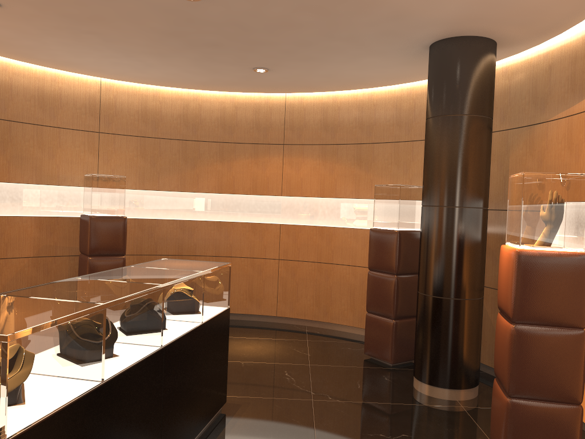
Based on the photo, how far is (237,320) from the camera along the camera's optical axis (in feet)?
24.4

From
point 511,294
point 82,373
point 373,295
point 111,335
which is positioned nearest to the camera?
point 82,373

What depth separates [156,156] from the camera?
7.20m

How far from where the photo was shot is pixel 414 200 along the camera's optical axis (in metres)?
5.64

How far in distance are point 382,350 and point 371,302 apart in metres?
0.54

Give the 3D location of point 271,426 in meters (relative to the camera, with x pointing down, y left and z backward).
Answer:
(1.61, 0.16, -3.93)

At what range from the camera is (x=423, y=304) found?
481 cm

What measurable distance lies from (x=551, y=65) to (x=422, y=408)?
3329mm

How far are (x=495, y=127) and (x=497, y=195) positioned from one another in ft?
2.40

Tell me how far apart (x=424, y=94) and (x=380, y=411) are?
3.83 m

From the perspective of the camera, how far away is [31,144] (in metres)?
6.31

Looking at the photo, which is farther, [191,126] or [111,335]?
[191,126]

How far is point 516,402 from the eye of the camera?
130 inches

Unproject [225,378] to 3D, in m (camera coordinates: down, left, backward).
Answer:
(1.31, 0.55, -4.18)

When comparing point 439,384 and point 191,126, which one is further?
point 191,126

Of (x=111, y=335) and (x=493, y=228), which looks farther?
(x=493, y=228)

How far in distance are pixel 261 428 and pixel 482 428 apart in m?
1.77

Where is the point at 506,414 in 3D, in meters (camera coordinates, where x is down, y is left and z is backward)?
(1.27, -1.40, -3.32)

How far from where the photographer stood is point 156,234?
7.24 meters

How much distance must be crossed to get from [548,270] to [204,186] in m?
5.12

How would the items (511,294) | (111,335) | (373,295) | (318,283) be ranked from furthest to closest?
(318,283) > (373,295) > (511,294) > (111,335)

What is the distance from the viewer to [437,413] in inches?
170

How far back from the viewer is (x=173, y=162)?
727 centimetres
